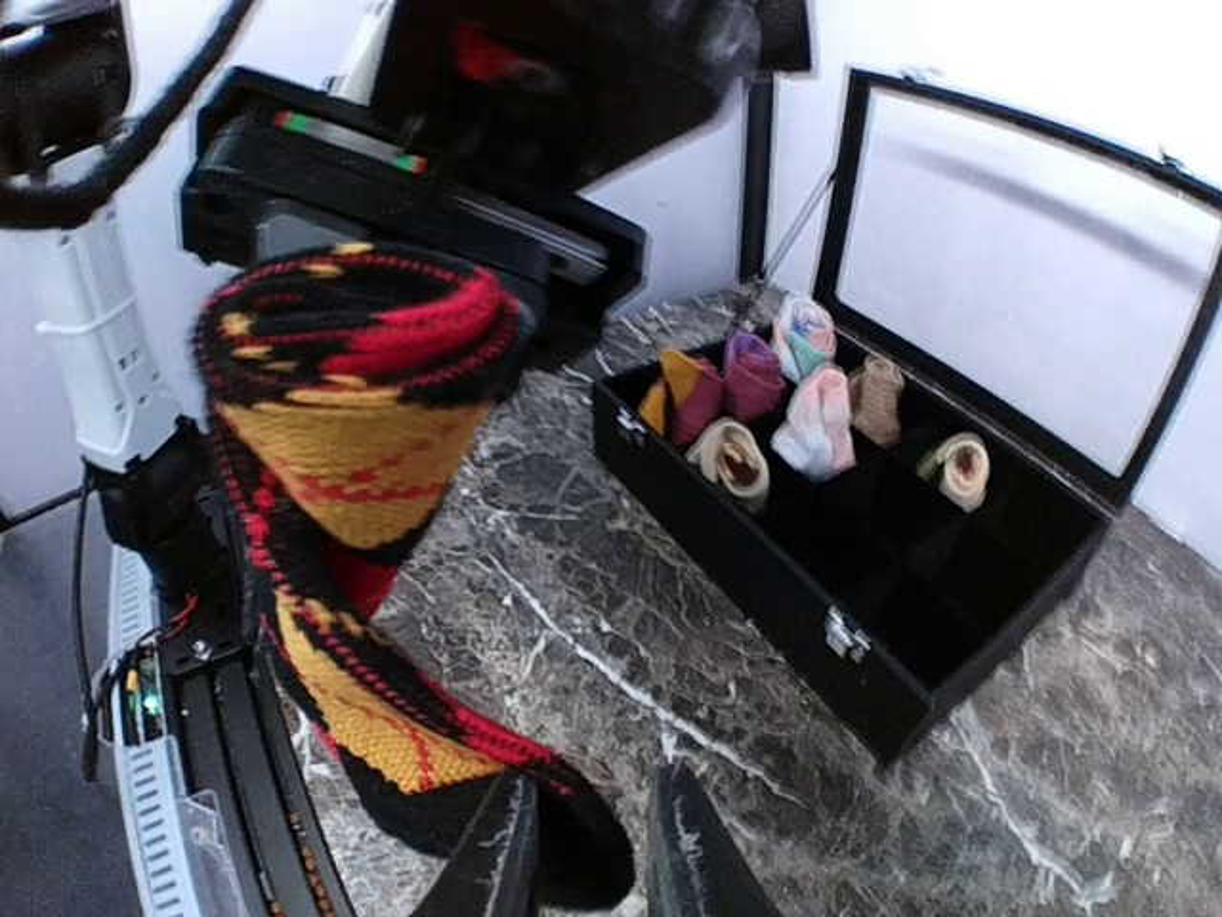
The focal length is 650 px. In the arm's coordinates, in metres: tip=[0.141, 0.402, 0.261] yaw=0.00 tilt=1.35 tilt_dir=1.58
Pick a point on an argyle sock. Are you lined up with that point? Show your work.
Argyle sock: pixel (354, 362)
Going straight down, the gripper lands: below the image
Error right in the image ≈ -0.023 m
Error up in the image ≈ 0.014 m
Image right, in the arm's axes = (cos(yaw), sin(yaw)) = (cos(0.00), sin(0.00)) = (1.000, 0.000)
Image up, in the arm's axes = (-sin(yaw), cos(yaw)) = (0.000, 1.000)
Move = error right * image right + error up * image up = -0.023 * (1.000, 0.000) + 0.014 * (0.000, 1.000) = (-0.023, 0.014) m
New position = tip + move = (0.141, 0.402) + (-0.023, 0.014) = (0.118, 0.416) m
Distance to move = sqrt((-0.023)^2 + 0.014^2) = 0.027 m
Lined up (within 0.02 m)? 0.027 >= 0.02, so no
